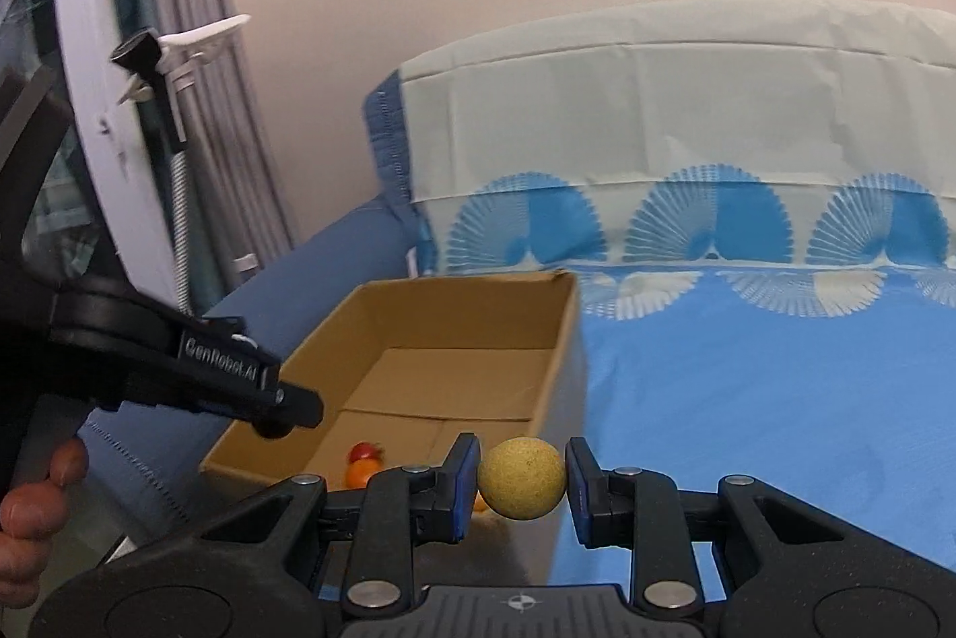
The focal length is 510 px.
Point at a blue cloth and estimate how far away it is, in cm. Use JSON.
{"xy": [915, 414], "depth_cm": 41.3}
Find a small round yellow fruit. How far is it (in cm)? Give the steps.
Location: (522, 472)
Endpoints: (521, 437), (521, 519)
Size in pixels = 519 - 437 = 82 px
Physical size ≈ 2.2 cm
Distance = focal length × physical size / size in pixels = 510 × 2.2 / 82 = 13.7 cm
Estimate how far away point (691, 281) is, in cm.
71.9
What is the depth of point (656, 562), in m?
0.065
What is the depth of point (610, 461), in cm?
47.5
